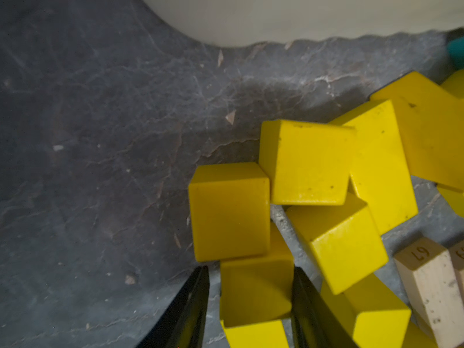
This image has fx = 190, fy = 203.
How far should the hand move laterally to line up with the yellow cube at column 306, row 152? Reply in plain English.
Lining my fingers up with the yellow cube at column 306, row 152 takes a sideways move of 0.023m to the right.
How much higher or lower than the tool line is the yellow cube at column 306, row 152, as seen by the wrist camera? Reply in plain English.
To line the gripper up with the yellow cube at column 306, row 152 in its own frame, it must move 0.060m up.
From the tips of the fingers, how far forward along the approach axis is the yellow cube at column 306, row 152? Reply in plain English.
Only counting the approach direction, the yellow cube at column 306, row 152 is forward of the fingertip plane by 0.005m.
